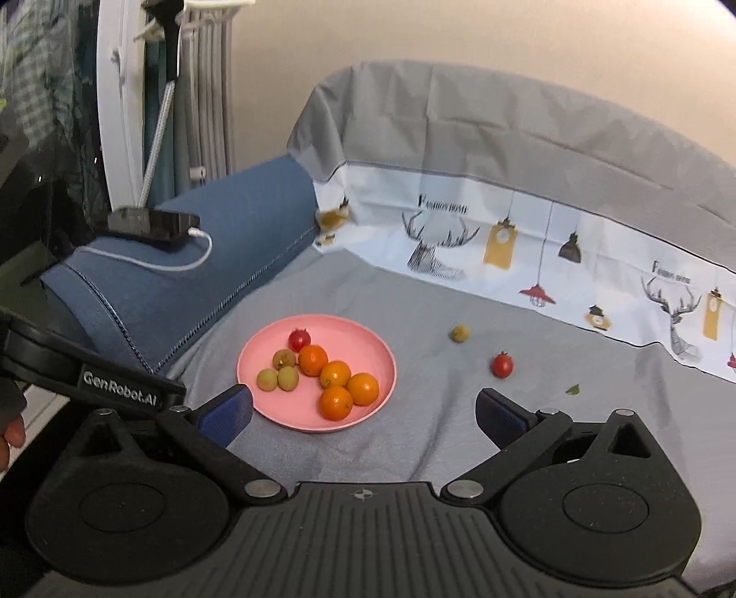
Question: Measure the width of the pink plate at [346, 341] from the image.
1) 65.5 cm 2) 11.1 cm 3) 20.0 cm 4) 36.2 cm
Answer: 3

Question: Give the depth of the grey sheet at [425, 434] relative to the camera.
1) 75.5 cm 2) 37.7 cm 3) 151.3 cm
Answer: 2

